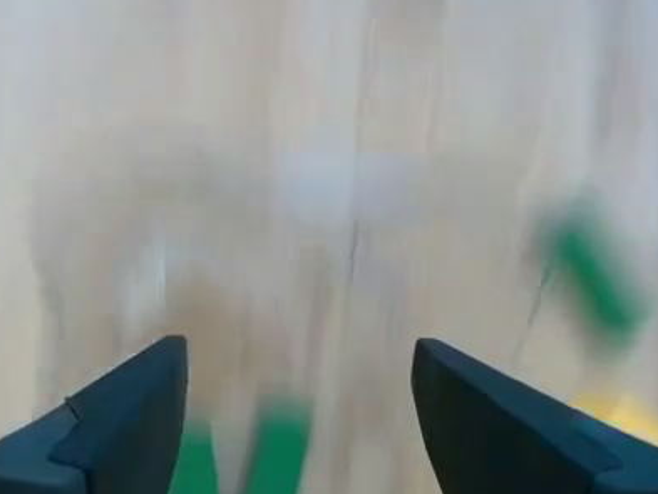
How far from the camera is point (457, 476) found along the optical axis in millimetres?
88

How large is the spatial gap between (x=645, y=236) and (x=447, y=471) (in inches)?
13.20

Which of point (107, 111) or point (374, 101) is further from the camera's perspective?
point (374, 101)

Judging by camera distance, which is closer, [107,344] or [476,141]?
[107,344]

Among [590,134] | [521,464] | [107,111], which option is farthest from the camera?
[590,134]

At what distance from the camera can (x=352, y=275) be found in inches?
12.13

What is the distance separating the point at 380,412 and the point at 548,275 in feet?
0.443

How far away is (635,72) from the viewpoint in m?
0.390

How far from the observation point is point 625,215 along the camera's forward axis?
1.218 ft

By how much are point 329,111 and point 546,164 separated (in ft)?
0.470

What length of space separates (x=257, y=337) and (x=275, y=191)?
82 mm

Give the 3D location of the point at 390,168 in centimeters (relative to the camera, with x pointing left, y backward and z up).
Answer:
(-3.5, -32.9, 4.6)

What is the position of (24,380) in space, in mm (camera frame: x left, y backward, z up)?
(150, -245, -66)

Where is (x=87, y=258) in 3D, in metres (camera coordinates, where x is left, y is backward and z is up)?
(0.125, -0.266, -0.006)

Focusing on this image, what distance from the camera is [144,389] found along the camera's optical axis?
7.6 centimetres

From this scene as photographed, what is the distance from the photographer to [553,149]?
36.5 centimetres

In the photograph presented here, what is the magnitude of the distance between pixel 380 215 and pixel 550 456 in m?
0.258

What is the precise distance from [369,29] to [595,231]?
188mm

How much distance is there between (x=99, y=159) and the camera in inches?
10.95

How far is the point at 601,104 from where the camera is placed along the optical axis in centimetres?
38.0

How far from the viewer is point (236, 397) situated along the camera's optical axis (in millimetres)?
274

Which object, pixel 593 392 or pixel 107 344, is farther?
pixel 593 392

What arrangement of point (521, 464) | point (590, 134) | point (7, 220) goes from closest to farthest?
point (521, 464)
point (7, 220)
point (590, 134)
